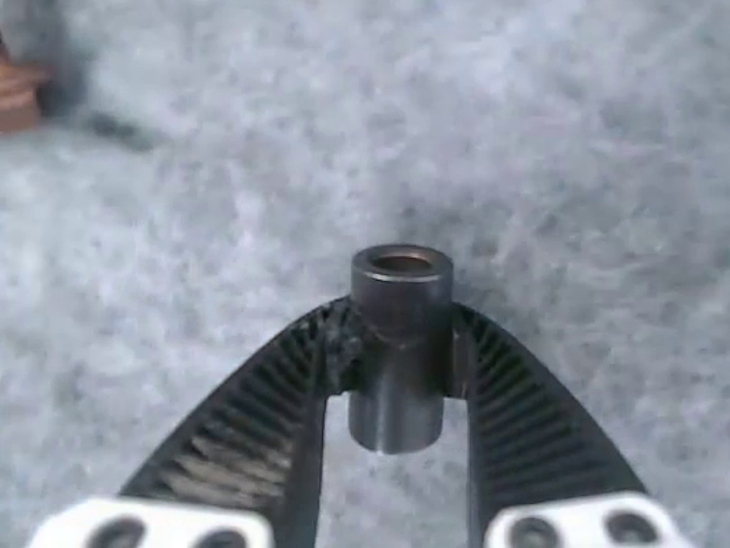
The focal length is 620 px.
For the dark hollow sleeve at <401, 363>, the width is 1.6 cm.
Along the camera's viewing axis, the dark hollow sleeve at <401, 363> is 10.9 cm out.
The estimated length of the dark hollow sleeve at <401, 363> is 3.8 cm.
